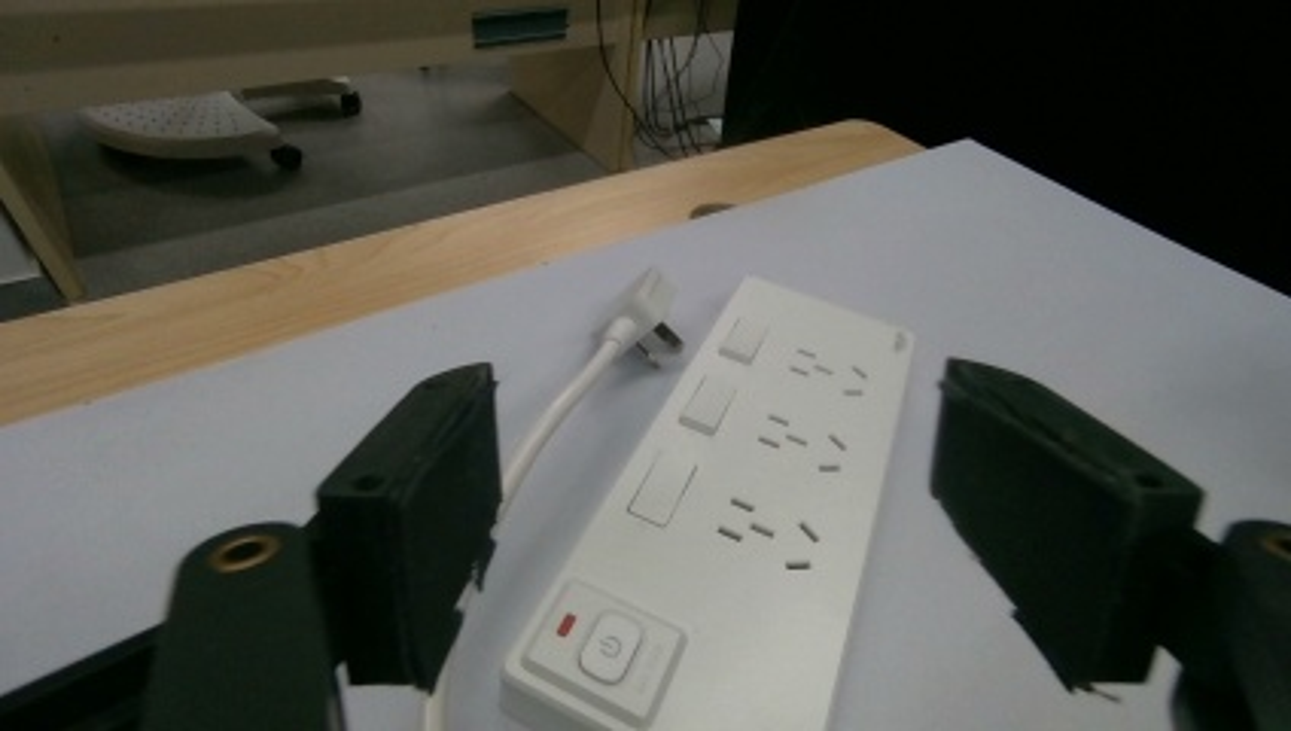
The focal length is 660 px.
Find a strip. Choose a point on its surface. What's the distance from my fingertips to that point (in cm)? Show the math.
Where the fingertips would meet: pixel (702, 409), depth: about 11.4 cm
Strip: pixel (732, 516), depth: about 21.9 cm
Ahead = object depth - fingertip depth = 21.9 - 11.4 = 10.5 cm
Right of the fingertips: about 1.9 cm
Down from the fingertips: about 4.2 cm
Distance = sqrt(ahead^2 + right^2 + down^2) = sqrt(10.5^2 + 1.9^2 + 4.2^2) = 11.5 cm
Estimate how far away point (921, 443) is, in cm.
28.7
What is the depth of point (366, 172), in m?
1.657
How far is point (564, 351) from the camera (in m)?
0.304
